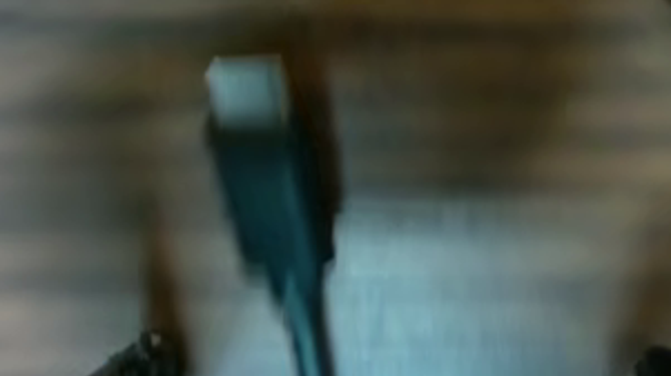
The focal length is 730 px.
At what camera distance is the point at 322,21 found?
7.8 centimetres

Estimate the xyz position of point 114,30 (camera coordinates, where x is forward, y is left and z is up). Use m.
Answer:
(0.081, 0.024, 0.017)

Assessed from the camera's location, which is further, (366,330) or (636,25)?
(366,330)

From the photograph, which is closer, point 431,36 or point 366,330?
point 431,36

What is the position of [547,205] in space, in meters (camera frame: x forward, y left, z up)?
(0.088, -0.026, -0.002)

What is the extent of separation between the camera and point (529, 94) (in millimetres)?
81

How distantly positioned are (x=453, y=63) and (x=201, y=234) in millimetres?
38

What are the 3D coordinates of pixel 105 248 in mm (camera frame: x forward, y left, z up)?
(96, 28, -7)

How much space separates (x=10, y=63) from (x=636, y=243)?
78mm

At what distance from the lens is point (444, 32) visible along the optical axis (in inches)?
3.06

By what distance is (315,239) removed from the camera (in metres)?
0.089

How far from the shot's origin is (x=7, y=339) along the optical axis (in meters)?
0.104

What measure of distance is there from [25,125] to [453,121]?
0.049 metres

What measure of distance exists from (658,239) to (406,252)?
0.106ft

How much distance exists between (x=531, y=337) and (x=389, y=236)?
0.026 m

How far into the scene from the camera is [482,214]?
3.52 inches

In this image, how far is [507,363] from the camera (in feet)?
0.333

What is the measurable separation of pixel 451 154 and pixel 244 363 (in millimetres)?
43

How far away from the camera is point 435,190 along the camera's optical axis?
0.289ft

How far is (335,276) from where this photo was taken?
0.095 m
